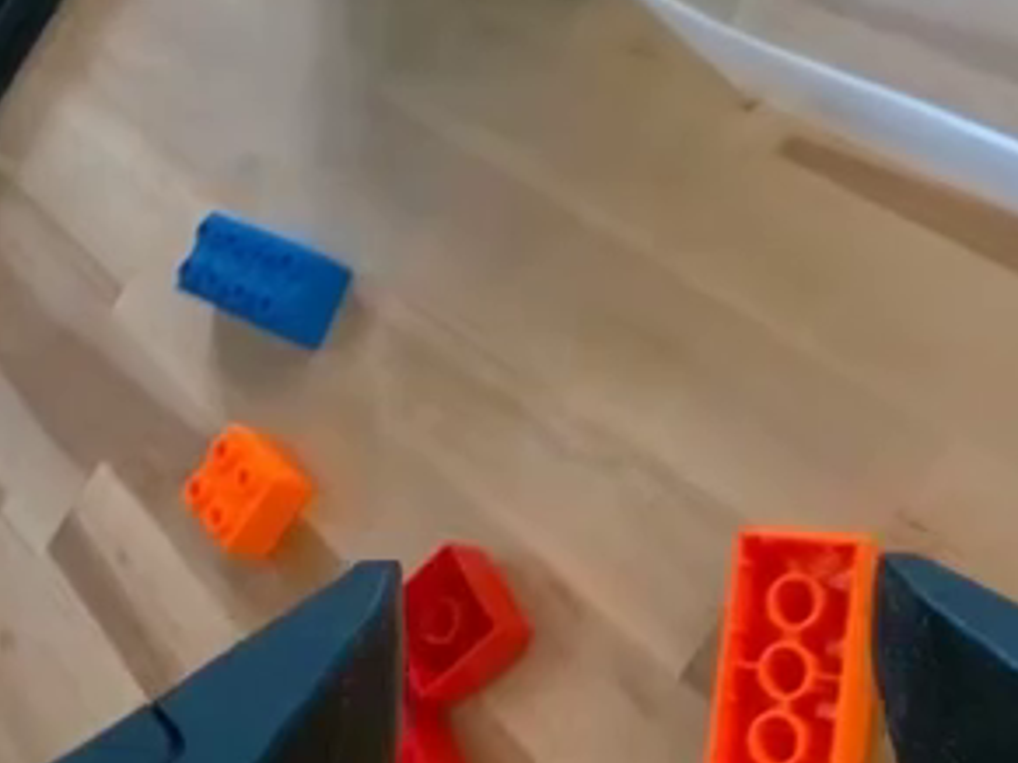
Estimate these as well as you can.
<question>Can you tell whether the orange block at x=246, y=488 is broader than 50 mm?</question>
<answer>no</answer>
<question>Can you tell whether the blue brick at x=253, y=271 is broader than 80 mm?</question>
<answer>no</answer>
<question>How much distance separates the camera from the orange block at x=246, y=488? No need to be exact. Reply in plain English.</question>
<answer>The distance between the lens and the orange block at x=246, y=488 is 377 mm.</answer>
